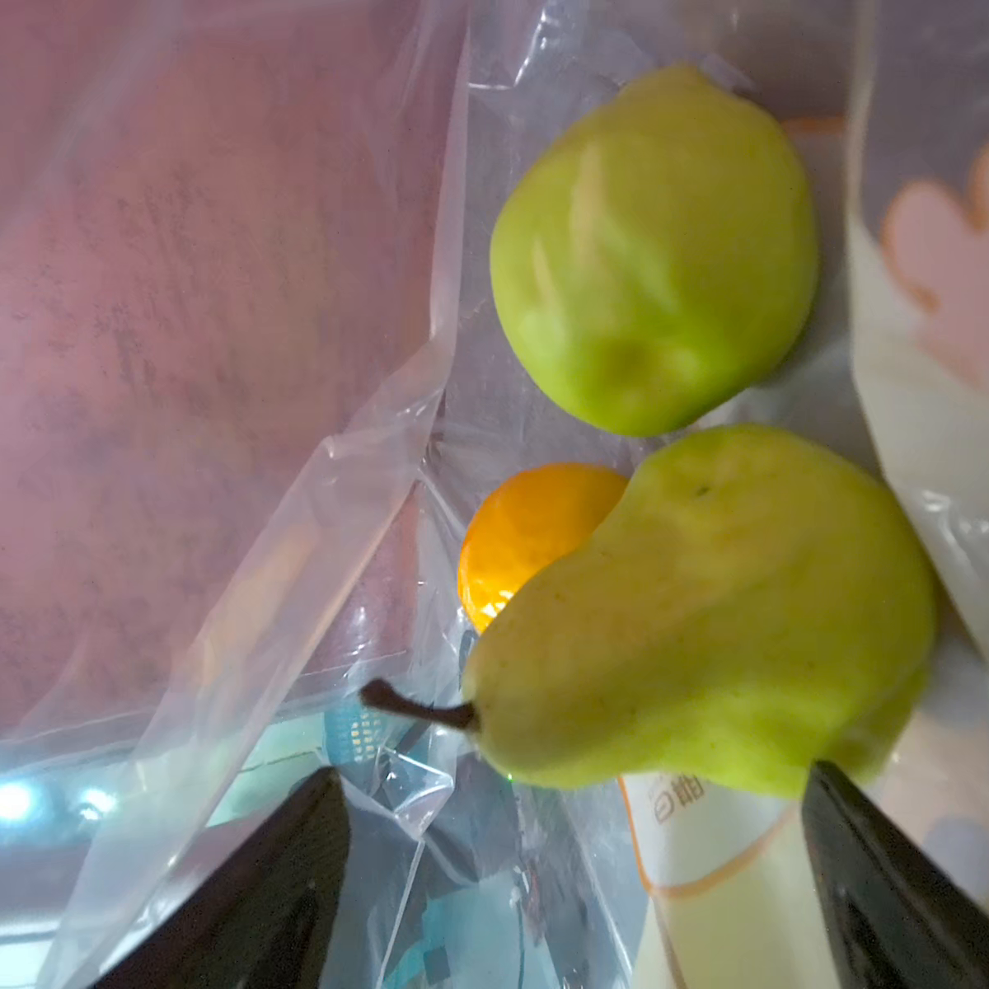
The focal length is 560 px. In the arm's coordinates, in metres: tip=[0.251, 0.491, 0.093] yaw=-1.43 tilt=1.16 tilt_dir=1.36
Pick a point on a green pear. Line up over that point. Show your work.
Green pear: pixel (712, 616)
Spot straight below the gripper: (746, 745)
Gap right in the image ~ -0.001 m
Gap up in the image ~ 0.026 m
Image right, in the arm's axes = (cos(yaw), sin(yaw)) = (cos(-1.43), sin(-1.43)) = (0.140, -0.990)
Image up, in the arm's axes = (-sin(yaw), cos(yaw)) = (0.990, 0.140)
Move = gap right * image right + gap up * image up = -0.001 * (0.140, -0.990) + 0.026 * (0.990, 0.140) = (0.026, 0.005) m
New position = tip + move = (0.251, 0.491) + (0.026, 0.005) = (0.277, 0.496) m
Length of the move = sqrt(0.026**2 + 0.005**2) = 0.026 m
Lined up before the move (within 0.02 m)? 0.026 >= 0.02, so no
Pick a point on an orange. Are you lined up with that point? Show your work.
Orange: pixel (531, 529)
Spot straight below the gripper: (746, 745)
Gap right in the image ~ -0.078 m
Gap up in the image ~ 0.027 m
Image right, in the arm's axes = (cos(yaw), sin(yaw)) = (cos(-1.43), sin(-1.43)) = (0.140, -0.990)
Image up, in the arm's axes = (-sin(yaw), cos(yaw)) = (0.990, 0.140)
Move = gap right * image right + gap up * image up = -0.078 * (0.140, -0.990) + 0.027 * (0.990, 0.140) = (0.016, 0.081) m
New position = tip + move = (0.251, 0.491) + (0.016, 0.081) = (0.267, 0.572) m
Length of the move = sqrt(0.016**2 + 0.081**2) = 0.083 m
Lined up (within 0.02 m)? 0.083 >= 0.02, so no
